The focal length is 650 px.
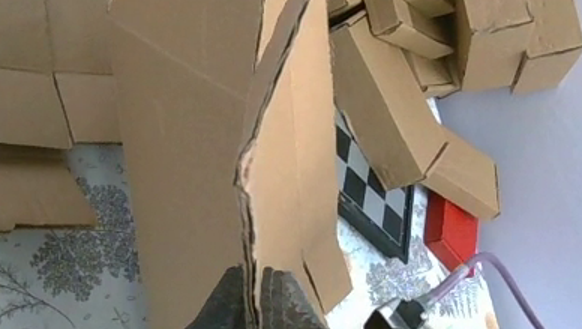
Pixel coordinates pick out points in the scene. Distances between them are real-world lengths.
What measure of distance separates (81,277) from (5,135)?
103 mm

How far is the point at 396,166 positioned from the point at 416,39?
0.462 ft

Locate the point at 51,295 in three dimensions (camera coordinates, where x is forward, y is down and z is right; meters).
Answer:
(0.398, 0.082, -0.151)

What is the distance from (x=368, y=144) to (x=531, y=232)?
32.8 cm

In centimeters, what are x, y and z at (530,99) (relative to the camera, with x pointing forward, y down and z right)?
(88.1, -8.6, 32.2)

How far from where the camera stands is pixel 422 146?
0.698m

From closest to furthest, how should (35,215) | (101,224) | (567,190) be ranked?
1. (35,215)
2. (101,224)
3. (567,190)

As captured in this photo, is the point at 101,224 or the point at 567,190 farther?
the point at 567,190

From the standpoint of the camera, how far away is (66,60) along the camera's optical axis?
1.465 feet

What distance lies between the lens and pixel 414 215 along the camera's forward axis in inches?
30.96

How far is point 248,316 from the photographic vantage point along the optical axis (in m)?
0.106

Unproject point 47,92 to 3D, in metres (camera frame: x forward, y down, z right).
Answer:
(0.426, -0.047, -0.162)

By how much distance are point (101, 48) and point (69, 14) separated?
3.2 centimetres

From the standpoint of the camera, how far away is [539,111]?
0.873 m

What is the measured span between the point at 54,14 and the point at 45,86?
0.060m

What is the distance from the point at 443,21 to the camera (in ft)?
2.440

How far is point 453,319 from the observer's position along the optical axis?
2.583 feet

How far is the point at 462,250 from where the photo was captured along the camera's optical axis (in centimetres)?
81.2

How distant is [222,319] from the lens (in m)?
0.103

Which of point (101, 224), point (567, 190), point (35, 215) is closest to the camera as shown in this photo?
point (35, 215)

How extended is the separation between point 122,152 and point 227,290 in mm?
373

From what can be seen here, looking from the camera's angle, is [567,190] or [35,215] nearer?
[35,215]
